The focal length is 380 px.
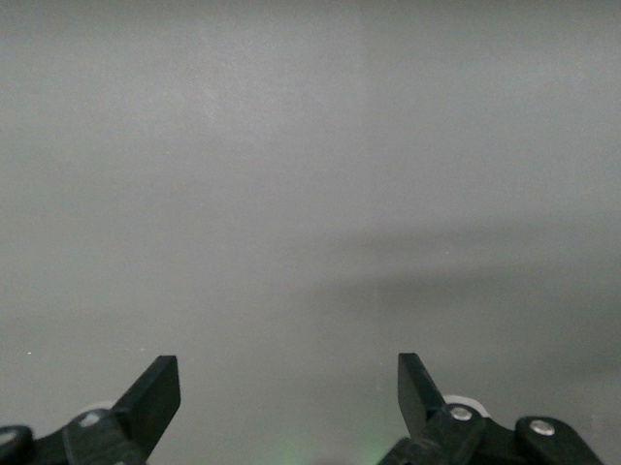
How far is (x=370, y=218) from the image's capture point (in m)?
0.549

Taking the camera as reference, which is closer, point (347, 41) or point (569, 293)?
point (347, 41)

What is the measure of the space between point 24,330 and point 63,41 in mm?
445

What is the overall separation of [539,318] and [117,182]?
0.669 metres

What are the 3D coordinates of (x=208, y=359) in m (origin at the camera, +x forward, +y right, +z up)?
(0.605, -0.170, -0.199)

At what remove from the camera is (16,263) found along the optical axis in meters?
0.574

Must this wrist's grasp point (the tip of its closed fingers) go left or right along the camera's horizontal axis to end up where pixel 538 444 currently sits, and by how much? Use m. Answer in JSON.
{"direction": "right", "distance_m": 0.065}

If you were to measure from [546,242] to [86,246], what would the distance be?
27.12 inches

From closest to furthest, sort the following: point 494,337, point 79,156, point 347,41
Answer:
point 347,41 < point 79,156 < point 494,337

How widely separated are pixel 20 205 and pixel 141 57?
0.286 metres

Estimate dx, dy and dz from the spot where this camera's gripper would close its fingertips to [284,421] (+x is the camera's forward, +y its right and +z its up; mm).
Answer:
(464, -38, -249)

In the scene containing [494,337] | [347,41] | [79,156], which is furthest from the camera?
[494,337]

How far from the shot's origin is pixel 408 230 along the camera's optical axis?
552mm

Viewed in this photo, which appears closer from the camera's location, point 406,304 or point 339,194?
point 339,194

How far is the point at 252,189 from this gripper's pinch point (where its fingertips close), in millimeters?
408

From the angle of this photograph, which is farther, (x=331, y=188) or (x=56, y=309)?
(x=56, y=309)

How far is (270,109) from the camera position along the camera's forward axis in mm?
518

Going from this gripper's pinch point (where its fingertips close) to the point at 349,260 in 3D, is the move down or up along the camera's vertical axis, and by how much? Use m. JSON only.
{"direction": "up", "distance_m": 0.027}

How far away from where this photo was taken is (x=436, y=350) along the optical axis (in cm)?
59.3

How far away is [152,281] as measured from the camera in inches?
22.72

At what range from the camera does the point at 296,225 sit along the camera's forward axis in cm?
55.3

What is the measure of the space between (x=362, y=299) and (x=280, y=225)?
0.169 m

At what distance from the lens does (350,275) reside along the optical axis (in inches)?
22.40

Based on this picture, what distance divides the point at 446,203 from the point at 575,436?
1.552ft

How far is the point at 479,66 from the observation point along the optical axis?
50.0 cm

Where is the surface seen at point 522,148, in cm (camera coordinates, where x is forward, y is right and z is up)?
(52.2, 29.2, 12.3)

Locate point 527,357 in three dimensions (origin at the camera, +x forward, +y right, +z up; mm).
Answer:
(593, 340, -193)
